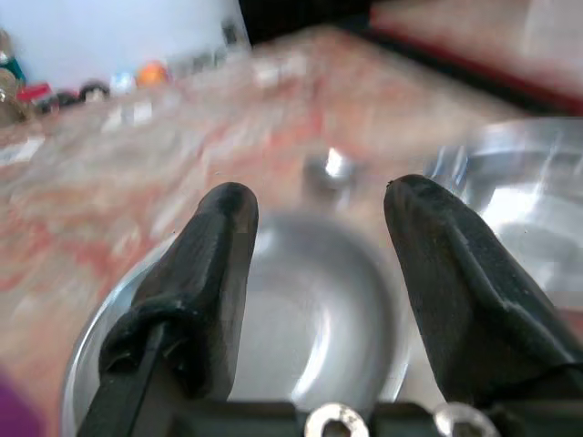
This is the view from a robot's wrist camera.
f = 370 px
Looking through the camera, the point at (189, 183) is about 39.6 centimeters away.
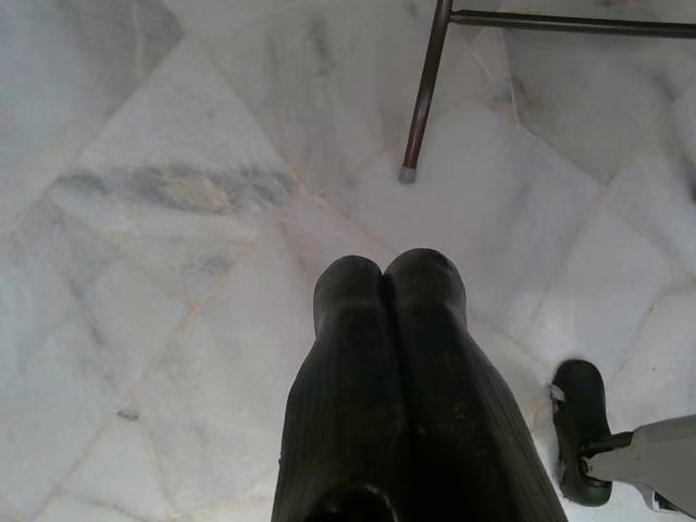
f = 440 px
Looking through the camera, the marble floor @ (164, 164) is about 64.3 centimeters away.
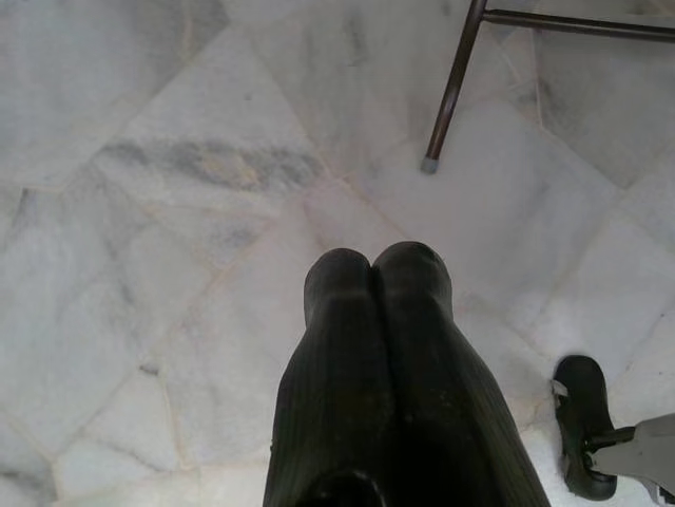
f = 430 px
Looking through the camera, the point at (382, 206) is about 63.0 centimeters away.
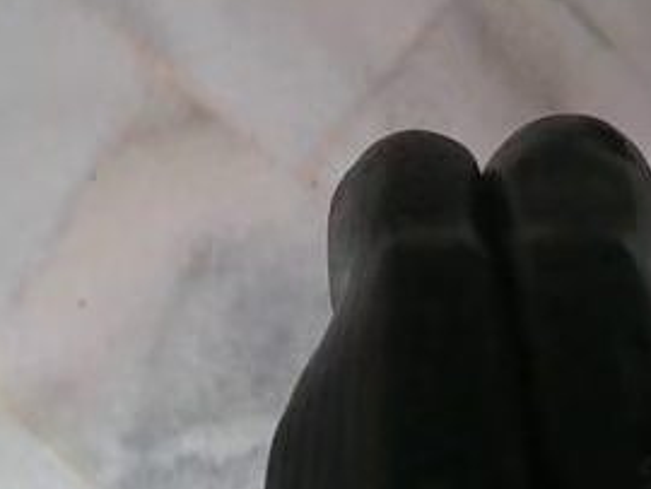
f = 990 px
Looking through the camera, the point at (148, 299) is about 64.6 centimeters away.
